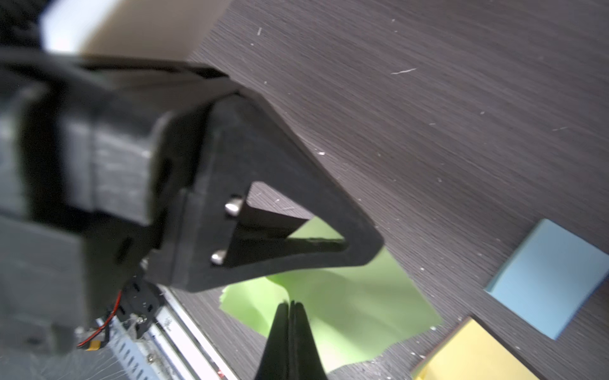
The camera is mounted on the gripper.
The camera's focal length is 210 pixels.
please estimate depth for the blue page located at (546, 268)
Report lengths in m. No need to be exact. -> around 0.18 m
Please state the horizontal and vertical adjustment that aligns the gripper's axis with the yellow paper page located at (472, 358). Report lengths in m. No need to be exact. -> right: 0.16 m and down: 0.12 m
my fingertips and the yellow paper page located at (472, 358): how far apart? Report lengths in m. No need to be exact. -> around 0.20 m
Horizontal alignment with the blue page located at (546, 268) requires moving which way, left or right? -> right
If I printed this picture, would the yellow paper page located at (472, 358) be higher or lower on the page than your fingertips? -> lower
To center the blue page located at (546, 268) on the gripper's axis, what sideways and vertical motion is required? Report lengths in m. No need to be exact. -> right: 0.21 m and down: 0.04 m
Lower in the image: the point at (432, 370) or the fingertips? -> the point at (432, 370)
